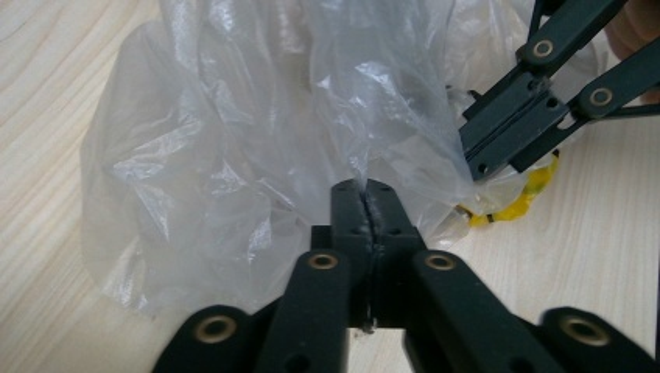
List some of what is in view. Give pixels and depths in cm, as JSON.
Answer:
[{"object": "bag", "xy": [257, 156], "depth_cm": 16.9}]

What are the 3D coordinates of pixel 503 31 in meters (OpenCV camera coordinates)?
(0.112, -0.100, 0.217)

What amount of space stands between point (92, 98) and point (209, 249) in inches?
4.25

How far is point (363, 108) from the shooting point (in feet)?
0.381

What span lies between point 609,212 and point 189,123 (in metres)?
0.244

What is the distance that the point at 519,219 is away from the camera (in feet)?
0.620

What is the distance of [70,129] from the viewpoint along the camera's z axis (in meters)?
0.174

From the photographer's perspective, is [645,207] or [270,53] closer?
[270,53]

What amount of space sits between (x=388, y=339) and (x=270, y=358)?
12.7 centimetres

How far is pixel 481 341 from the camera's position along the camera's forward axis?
0.160 feet

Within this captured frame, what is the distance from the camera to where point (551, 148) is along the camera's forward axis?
11.0 centimetres

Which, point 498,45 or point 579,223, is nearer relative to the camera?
point 579,223

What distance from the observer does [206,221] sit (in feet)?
0.533

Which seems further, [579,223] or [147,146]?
[579,223]

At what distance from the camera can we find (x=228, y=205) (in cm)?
16.5

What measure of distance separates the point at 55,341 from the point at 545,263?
0.784 feet

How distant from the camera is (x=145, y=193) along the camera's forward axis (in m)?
0.161

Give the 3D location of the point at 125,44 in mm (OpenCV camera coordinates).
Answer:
(-118, -82, 193)
